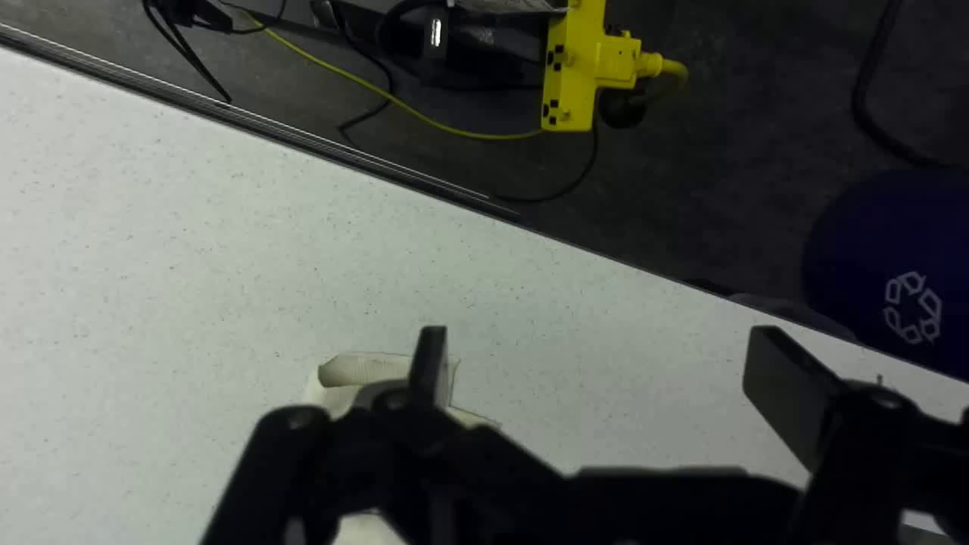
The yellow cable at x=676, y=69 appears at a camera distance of 48.2 cm.
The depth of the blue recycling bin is 112.0 cm.
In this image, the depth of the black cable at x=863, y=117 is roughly 136.6 cm.
